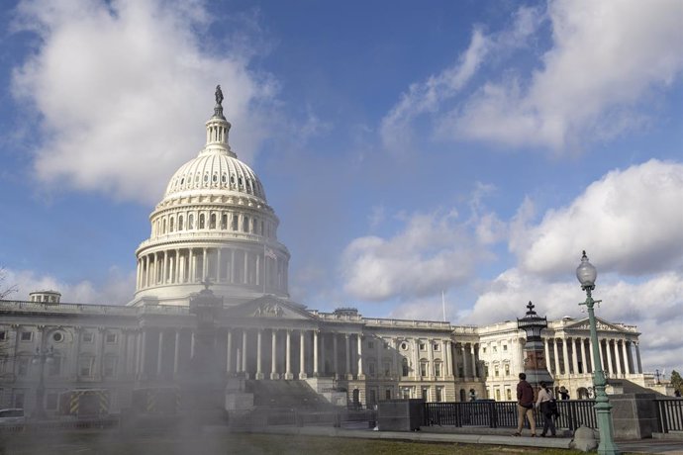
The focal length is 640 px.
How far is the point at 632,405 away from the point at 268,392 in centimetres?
5271

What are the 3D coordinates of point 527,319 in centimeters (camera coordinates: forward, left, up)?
(3453, -1006, -502)

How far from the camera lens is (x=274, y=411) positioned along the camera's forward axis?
43906 millimetres

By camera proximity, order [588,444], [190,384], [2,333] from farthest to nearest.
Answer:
[2,333] → [190,384] → [588,444]

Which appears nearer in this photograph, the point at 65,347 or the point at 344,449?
the point at 344,449

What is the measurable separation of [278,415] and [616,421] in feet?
65.8

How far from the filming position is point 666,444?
1862 cm

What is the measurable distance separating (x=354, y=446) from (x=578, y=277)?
8.28 m

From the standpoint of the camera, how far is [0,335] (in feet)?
239

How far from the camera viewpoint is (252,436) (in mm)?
23984

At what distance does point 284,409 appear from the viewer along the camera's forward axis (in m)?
51.5

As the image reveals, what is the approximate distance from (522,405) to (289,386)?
183ft

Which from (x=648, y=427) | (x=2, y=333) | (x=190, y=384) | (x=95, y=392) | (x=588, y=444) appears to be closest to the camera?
(x=588, y=444)

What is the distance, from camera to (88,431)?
29.0 metres

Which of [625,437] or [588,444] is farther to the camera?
[625,437]

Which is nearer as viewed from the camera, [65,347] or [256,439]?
[256,439]

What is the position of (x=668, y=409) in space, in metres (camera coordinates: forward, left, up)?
(21.19, -10.88, -6.08)

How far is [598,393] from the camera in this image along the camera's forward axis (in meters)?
16.2

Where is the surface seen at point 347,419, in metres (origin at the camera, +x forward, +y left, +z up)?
(42.91, -0.43, -12.97)

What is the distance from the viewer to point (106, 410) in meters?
45.6

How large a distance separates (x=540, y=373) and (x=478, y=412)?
851cm

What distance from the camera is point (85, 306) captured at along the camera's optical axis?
7738 centimetres

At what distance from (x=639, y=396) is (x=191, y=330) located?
208ft
